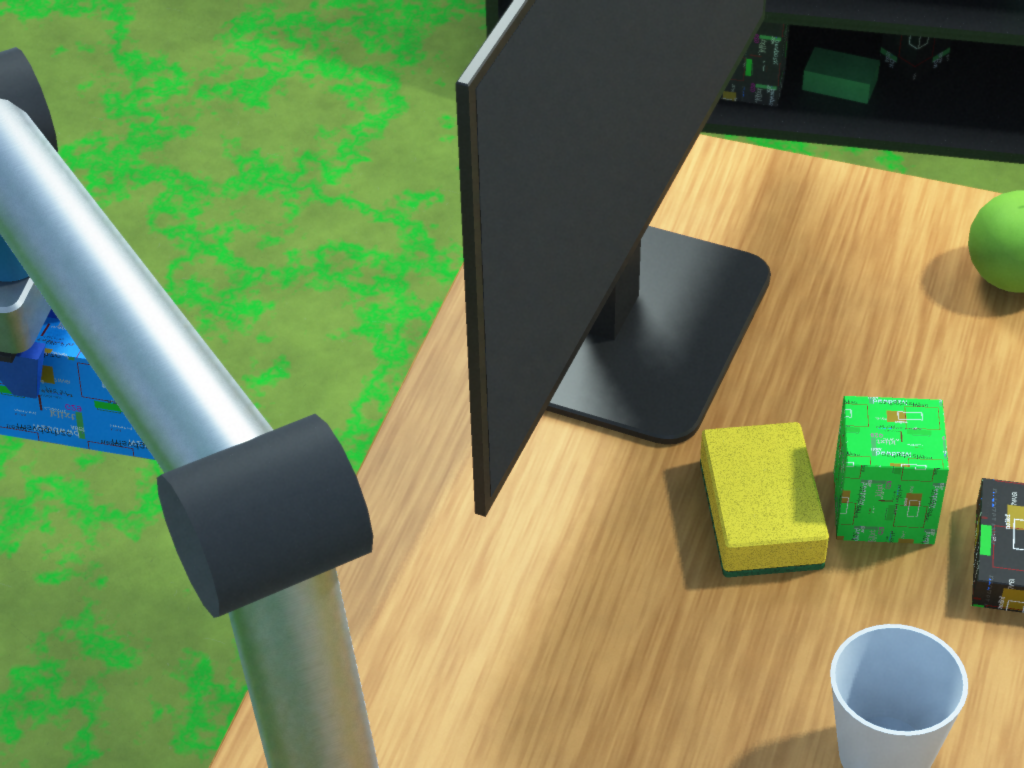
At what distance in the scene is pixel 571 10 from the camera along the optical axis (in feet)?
4.399

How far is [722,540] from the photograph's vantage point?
154.4cm

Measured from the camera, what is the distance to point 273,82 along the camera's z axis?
2986mm

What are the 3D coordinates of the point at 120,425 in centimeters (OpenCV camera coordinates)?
(-28.3, 3.0, 157.9)

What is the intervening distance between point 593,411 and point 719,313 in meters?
0.146

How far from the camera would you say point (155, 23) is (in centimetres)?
308.3

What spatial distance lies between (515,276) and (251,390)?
48.87 inches

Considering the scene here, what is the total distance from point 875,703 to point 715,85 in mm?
543

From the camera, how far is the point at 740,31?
1777 mm

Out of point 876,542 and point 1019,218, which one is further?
point 1019,218

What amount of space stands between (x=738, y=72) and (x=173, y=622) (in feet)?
3.550

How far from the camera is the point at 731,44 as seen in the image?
176.0cm

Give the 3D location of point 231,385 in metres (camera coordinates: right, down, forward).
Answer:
(-0.143, 0.001, 1.112)

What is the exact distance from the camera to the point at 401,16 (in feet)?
10.118

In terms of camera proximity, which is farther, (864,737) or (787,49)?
(787,49)

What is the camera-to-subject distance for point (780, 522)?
1543 mm

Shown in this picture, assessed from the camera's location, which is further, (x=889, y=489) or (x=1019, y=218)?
(x=1019, y=218)
